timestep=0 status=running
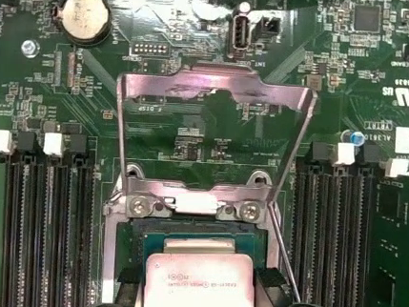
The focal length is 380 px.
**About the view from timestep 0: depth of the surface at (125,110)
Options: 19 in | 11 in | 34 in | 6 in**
6 in

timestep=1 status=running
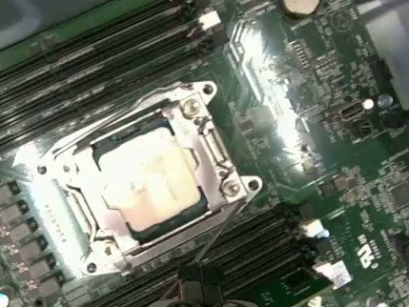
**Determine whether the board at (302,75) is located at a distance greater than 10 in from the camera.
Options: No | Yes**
No

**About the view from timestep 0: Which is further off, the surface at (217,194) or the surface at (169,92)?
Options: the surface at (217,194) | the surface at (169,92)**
the surface at (217,194)

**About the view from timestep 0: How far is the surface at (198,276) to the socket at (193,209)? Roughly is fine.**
1 in.

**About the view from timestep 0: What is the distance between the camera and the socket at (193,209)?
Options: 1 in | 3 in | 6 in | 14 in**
6 in

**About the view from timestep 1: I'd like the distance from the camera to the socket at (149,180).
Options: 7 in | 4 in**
7 in

